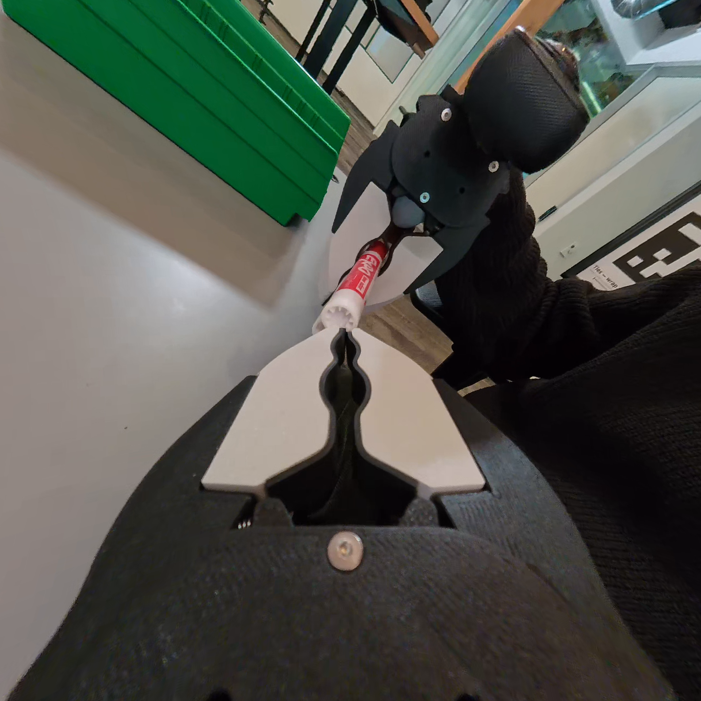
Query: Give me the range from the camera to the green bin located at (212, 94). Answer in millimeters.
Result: 261 millimeters
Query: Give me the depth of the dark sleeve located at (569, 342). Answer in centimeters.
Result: 34.9 centimeters
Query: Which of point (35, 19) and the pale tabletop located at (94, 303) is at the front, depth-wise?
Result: the pale tabletop located at (94, 303)
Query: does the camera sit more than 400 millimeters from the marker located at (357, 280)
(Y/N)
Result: N
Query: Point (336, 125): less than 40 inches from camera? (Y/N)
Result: Y
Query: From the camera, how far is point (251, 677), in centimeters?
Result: 3.8 centimeters
